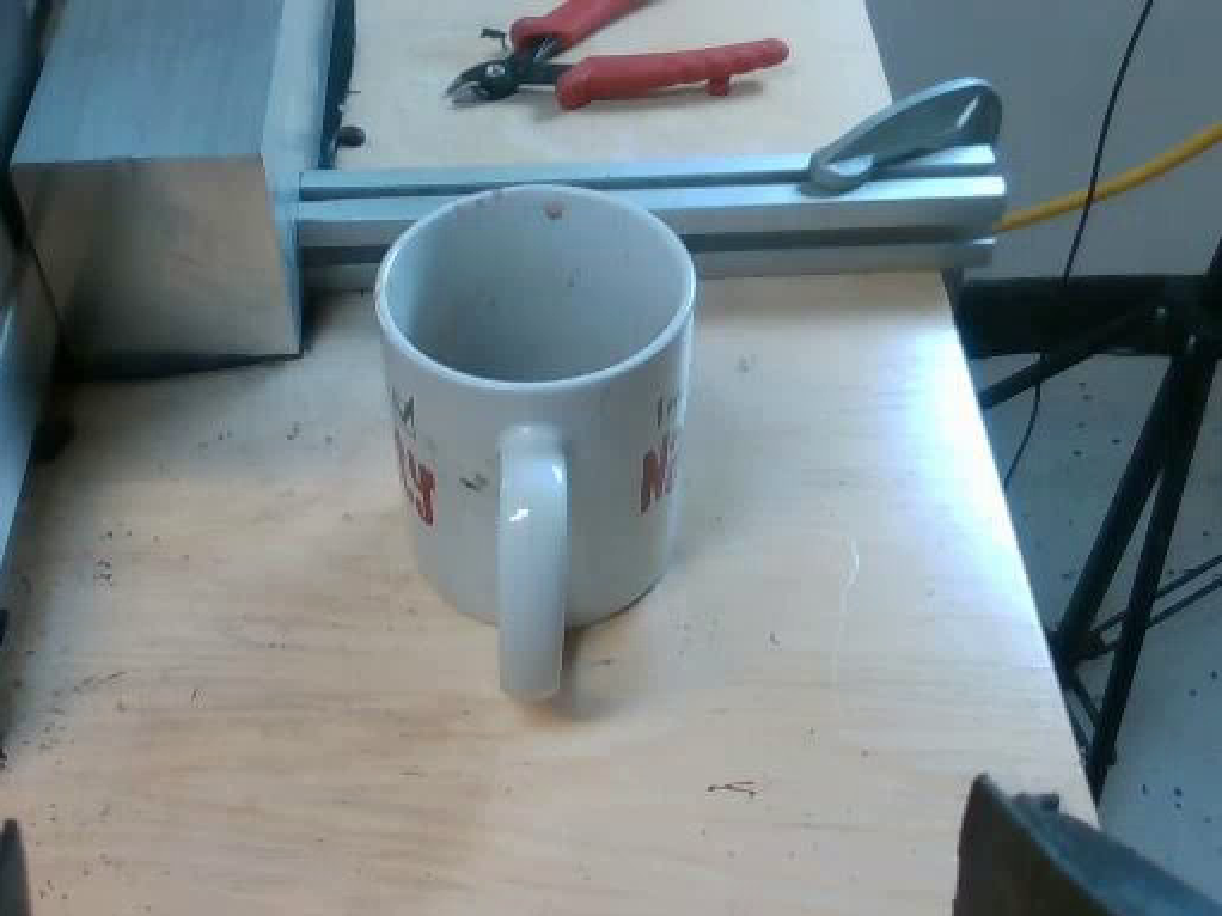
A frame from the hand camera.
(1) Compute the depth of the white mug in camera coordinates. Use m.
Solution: 0.359 metres
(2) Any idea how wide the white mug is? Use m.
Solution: 0.077 metres
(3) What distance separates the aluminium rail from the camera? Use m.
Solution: 0.498 metres
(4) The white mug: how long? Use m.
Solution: 0.142 metres
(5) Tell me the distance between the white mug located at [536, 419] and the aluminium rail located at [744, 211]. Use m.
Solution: 0.182 metres
